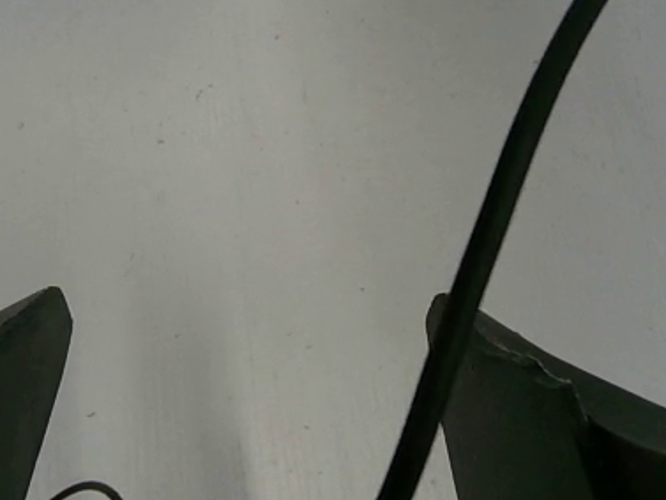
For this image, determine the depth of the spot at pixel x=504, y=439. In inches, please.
4.3 in

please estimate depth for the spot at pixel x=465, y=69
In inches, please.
15.3 in

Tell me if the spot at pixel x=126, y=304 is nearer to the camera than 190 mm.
nope

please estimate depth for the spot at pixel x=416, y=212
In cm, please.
34.8 cm

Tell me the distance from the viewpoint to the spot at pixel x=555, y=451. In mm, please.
91 mm

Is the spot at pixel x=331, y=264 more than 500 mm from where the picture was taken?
nope

